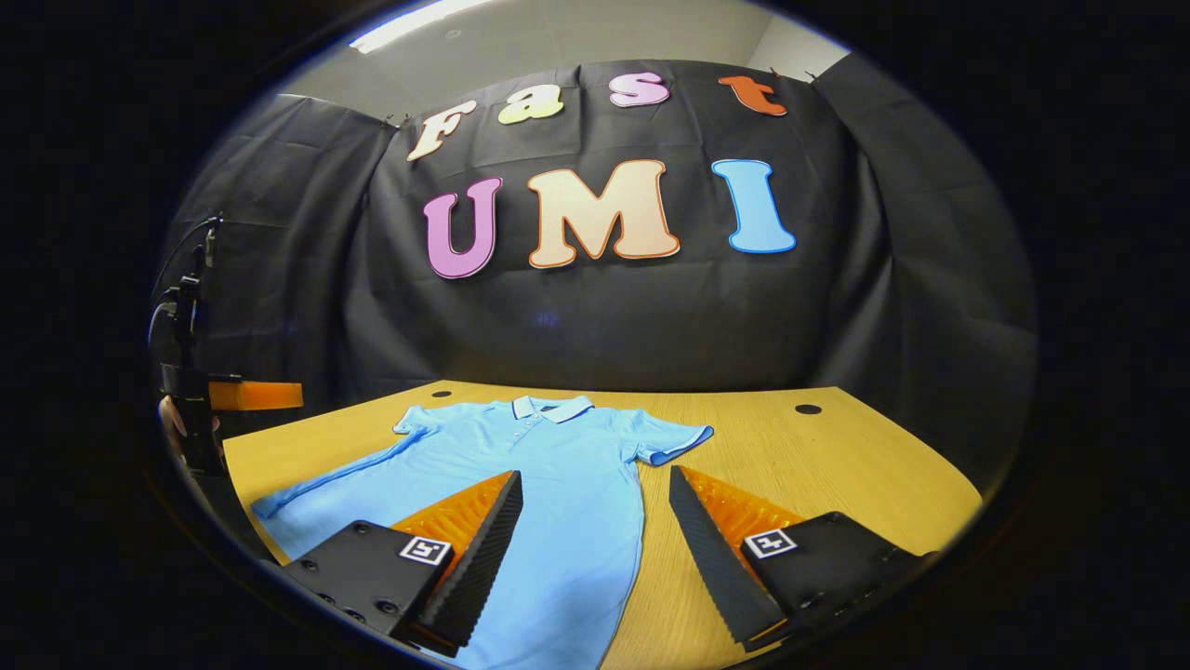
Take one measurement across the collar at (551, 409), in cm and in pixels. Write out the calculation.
True span ≈ 14.7 cm
Edge pixels: (512, 409), (586, 409)
Span in the image = 586 − 512 = 74 px
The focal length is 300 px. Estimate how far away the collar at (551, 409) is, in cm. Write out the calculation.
Depth = focal length × true span ÷ span in the image = 300 × 14.7 ÷ 74 = 59.6 cm
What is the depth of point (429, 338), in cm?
81.4
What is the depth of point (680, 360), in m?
0.657
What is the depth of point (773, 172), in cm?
52.0
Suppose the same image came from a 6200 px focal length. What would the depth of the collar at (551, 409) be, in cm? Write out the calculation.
Depth = focal length × true span ÷ span in the image = 6200 × 14.7 ÷ 74 = 1231.6 cm
